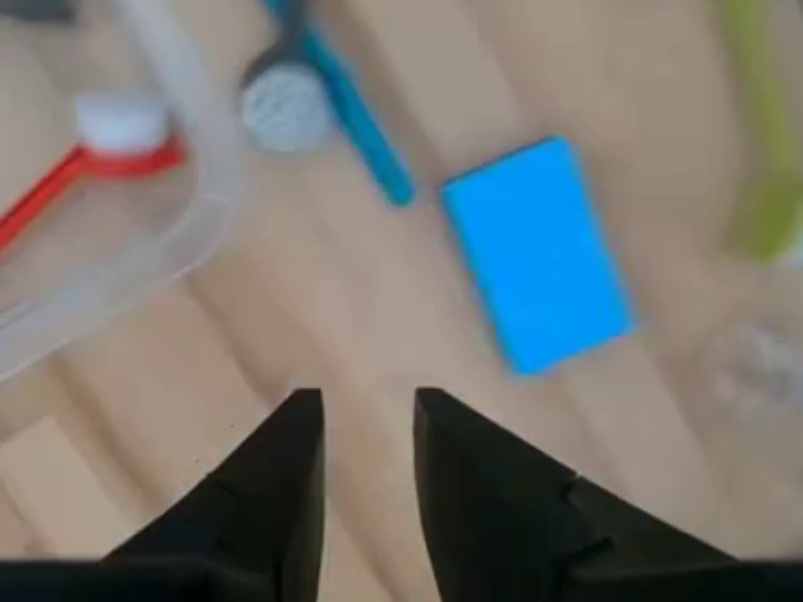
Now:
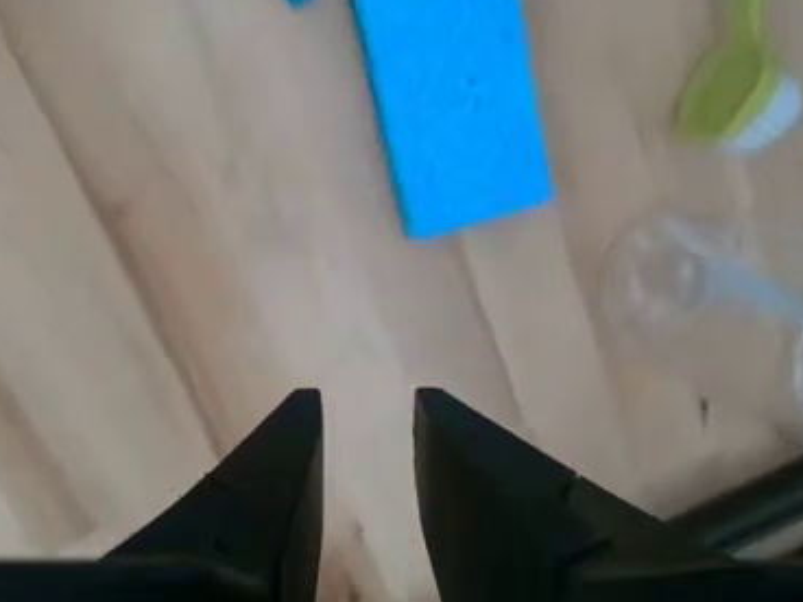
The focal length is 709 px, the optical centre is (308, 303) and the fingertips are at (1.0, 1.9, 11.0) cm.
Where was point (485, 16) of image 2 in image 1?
[554, 190]
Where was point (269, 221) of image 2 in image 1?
[398, 377]
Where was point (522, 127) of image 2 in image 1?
[602, 273]
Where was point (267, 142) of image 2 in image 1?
[388, 315]
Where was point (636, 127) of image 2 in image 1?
[699, 252]
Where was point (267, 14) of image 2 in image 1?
[376, 217]
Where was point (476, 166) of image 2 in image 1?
[567, 311]
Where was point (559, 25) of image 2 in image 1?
[619, 180]
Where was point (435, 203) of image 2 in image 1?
[536, 343]
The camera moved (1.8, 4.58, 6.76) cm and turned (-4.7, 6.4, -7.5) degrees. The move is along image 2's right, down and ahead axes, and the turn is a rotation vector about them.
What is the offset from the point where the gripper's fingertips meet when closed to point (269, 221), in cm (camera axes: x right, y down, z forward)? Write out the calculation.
Match in image 1: (398, 377)
Lens distortion: small
Corrected for the turn = (398, 377) rotated by (4.7, -6.4, 7.5) degrees = (312, 324)
Shift in y = 324 - 221 = 103 px
Pixels from centre = 324 - 303 = 21 px
Depth = (focal length * move down - pixels from centre * move ahead) / shift = (709 * 4.58 - 21 * 6.76) / 103 = (3247.22 - 141.96) / 103 = 3105.26 / 103 = 30.1 cm
Right of the camera = (x - centre x) * depth / focal length = (269 - 308) * 30.1 / 709 = -1.7 cm
Down from the camera = (y - centre y) * depth / focal length = (221 - 303) * 30.1 / 709 = -3.5 cm
Offset = (right, down, depth) - fingertips = (-1.7, -3.5, 30.1) - (1.0, 1.9, 11.0) = (-2.7, -5.4, 19.1) cm
Would the fingertips close on that exact spot? no
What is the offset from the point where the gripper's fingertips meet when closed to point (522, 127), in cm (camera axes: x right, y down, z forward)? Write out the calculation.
Match in image 1: (602, 273)
Lens distortion: small
Corrected for the turn = (602, 273) rotated by (4.7, -6.4, 7.5) degrees = (519, 249)
Shift in y = 249 - 127 = 122 px
Pixels from centre = 249 - 303 = -54 px
Depth = (focal length * move down - pixels from centre * move ahead) / shift = (709 * 4.58 - (-54) * 6.76) / 122 = (3247.22 - (-365.04)) / 122 = 3612.26 / 122 = 29.6 cm
Right of the camera = (x - centre x) * depth / focal length = (522 - 308) * 29.6 / 709 = 8.9 cm
Down from the camera = (y - centre y) * depth / focal length = (127 - 303) * 29.6 / 709 = -7.3 cm
Offset = (right, down, depth) - fingertips = (8.9, -7.3, 29.6) - (1.0, 1.9, 11.0) = (7.9, -9.2, 18.6) cm
Would the fingertips close on that exact spot? no
